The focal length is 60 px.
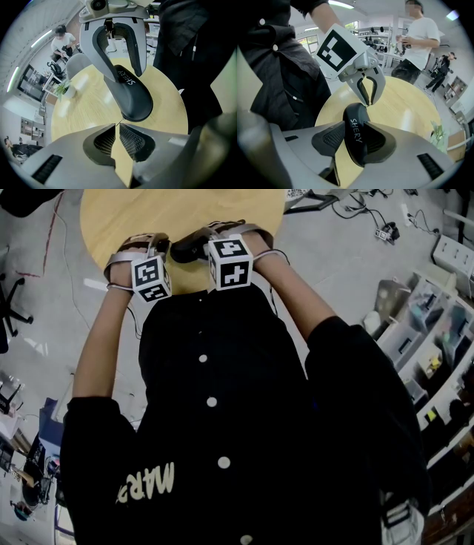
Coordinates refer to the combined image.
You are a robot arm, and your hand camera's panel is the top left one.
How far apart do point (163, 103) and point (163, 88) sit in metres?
0.054

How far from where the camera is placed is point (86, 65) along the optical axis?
0.596 m

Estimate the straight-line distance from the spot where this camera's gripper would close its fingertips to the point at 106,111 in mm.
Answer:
64

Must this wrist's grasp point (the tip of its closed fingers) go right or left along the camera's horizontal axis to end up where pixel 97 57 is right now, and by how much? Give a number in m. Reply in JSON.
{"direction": "left", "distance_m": 0.038}

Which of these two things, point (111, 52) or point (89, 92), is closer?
point (89, 92)

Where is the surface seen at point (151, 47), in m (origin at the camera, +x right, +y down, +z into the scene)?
(1.002, -1.430, 1.217)

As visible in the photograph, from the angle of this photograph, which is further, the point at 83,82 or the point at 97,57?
the point at 83,82

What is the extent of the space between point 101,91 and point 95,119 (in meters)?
0.098

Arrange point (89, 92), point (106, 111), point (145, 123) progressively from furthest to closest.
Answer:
point (89, 92)
point (106, 111)
point (145, 123)

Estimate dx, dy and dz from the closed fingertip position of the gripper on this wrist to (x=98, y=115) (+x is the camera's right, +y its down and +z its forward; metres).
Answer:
(-0.069, 0.006, 0.049)

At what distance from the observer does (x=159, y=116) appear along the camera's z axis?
0.392 feet

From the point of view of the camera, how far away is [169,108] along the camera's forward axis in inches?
4.68

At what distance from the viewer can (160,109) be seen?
125mm

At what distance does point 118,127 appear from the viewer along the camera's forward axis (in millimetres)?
131

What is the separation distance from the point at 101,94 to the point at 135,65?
0.140m

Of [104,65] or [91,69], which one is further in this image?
[91,69]

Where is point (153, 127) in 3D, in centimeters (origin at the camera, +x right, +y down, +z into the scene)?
(8.8, 7.8, 11.2)

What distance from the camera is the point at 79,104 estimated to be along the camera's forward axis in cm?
19.5

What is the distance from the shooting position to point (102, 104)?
170mm

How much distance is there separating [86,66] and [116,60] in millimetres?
548

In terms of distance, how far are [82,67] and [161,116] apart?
842mm

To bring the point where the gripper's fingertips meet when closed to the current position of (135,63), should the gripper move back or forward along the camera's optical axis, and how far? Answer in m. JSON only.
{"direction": "back", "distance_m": 0.024}

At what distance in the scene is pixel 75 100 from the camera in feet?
0.689

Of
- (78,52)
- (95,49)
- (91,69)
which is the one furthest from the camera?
(78,52)

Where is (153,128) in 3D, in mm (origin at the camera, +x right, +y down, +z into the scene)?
(86, 81, 112)

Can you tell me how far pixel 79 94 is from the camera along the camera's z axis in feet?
0.727

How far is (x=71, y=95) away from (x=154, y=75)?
0.342 m
